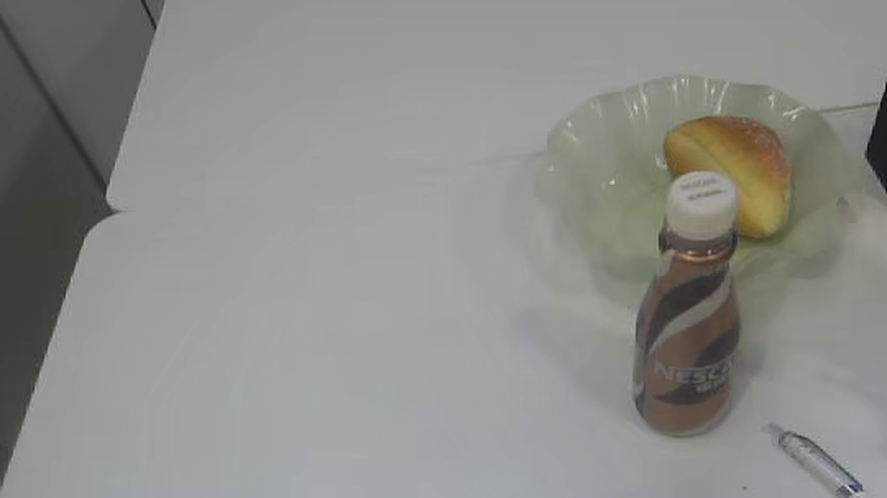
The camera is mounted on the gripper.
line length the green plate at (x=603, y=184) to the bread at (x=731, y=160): 10 cm
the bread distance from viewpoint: 55 cm
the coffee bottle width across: 5 cm
